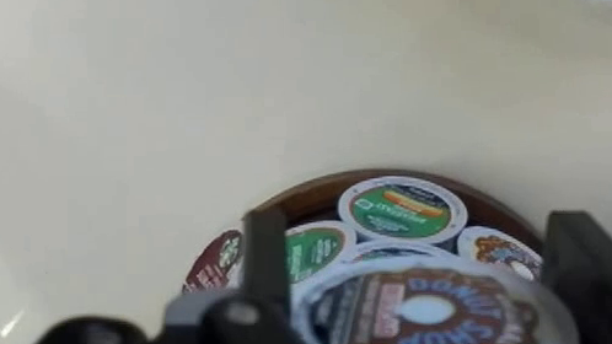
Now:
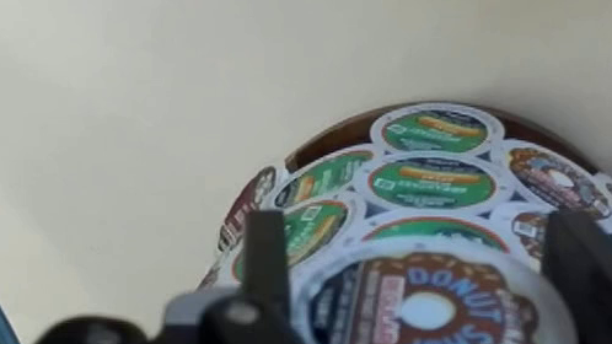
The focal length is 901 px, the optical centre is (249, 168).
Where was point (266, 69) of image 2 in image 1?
[246, 119]
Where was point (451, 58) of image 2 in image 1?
[430, 131]
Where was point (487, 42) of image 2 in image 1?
[466, 120]
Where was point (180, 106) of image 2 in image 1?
[154, 144]
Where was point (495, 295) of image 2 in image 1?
moved
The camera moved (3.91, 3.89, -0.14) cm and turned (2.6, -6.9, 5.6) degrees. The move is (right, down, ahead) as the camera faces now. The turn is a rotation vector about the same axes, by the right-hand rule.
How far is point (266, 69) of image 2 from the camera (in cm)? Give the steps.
In image 1: (246, 119)
Lens distortion: small
Corrected for the turn = (246, 119) rotated by (-2.6, 6.9, -5.6) degrees = (352, 155)
Disparity in x = 352 - 266 = 86 px
Pixels from centre = 352 - 249 = 103 px
Depth = (focal length * move right - pixels from centre * move ahead) / disparity = (901 * 3.91 - 103 * (-0.14)) / 86 = (3522.91 - (-14.42)) / 86 = 3537.33 / 86 = 41.1 cm
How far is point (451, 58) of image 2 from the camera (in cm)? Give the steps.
In image 1: (430, 131)
Lens distortion: small
Corrected for the turn = (430, 131) rotated by (-2.6, 6.9, -5.6) degrees = (543, 148)
Disparity in x = 543 - 451 = 92 px
Pixels from centre = 543 - 249 = 294 px
Depth = (focal length * move right - pixels from centre * move ahead) / disparity = (901 * 3.91 - 294 * (-0.14)) / 92 = (3522.91 - (-41.16)) / 92 = 3564.07 / 92 = 38.7 cm
